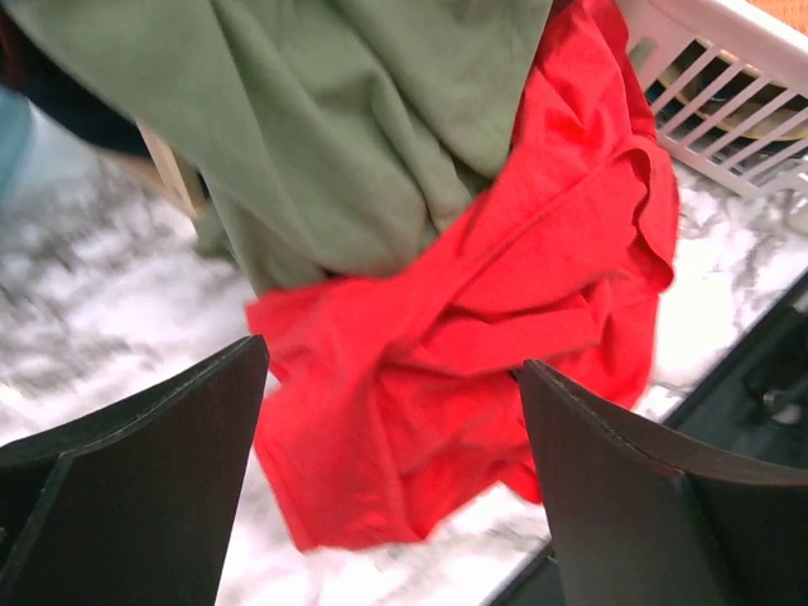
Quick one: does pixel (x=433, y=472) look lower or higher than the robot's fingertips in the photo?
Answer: Lower.
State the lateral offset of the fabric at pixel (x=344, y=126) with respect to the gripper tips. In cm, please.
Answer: Left 2.3 centimeters.
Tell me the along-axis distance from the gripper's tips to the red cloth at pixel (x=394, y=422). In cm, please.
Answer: 4.9 centimeters.
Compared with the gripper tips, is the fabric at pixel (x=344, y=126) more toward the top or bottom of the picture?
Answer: Top.
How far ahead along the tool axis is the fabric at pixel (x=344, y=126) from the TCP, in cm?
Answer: 13.3 centimeters.
